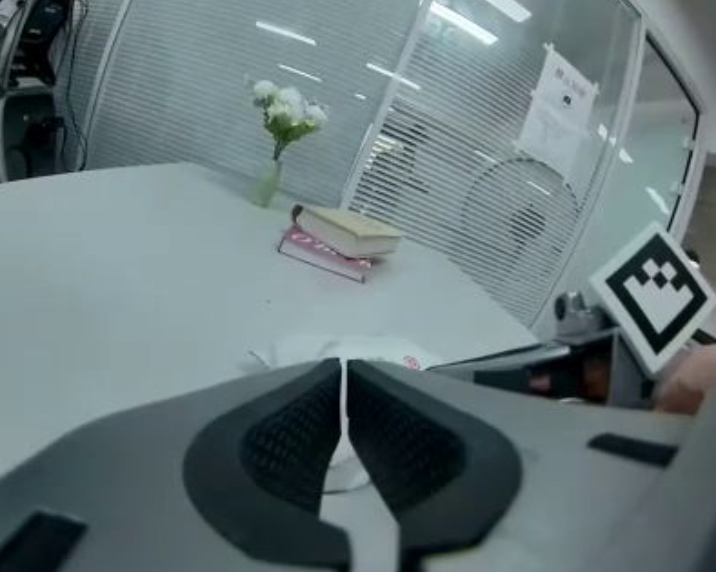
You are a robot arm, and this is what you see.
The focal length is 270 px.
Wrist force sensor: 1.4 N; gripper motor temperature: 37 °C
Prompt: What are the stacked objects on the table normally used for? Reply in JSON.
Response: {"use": "reading"}

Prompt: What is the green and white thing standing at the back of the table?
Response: It's a small vase of white flowers with green leaves.

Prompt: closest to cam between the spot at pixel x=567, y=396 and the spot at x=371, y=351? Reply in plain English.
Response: Measured from the camera, the closer of the spot at pixel x=567, y=396 and the spot at x=371, y=351 is the spot at pixel x=567, y=396.

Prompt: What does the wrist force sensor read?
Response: The wrist force sensor reads 1.4 N.

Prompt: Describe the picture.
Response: A gripper with black fingers reaches over a pale table holding some stacked items and a flower vase, with glass partitions and blinds behind it.

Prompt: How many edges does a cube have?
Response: 12 edges

